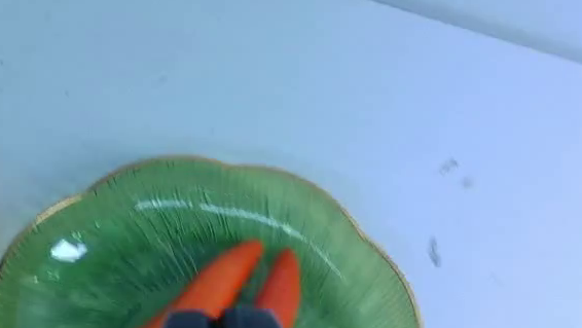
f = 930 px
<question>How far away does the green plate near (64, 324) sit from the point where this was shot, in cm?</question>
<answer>approx. 54.8 cm</answer>
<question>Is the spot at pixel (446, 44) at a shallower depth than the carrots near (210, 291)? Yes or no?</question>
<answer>no</answer>
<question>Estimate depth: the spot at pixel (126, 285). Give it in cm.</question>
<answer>approx. 57.3 cm</answer>
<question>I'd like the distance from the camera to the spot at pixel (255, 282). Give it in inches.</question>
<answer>approx. 22.7 in</answer>
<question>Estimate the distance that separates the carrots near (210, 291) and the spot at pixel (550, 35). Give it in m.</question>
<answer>approx. 0.333 m</answer>
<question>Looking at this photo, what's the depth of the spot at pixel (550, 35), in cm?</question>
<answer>approx. 71.0 cm</answer>
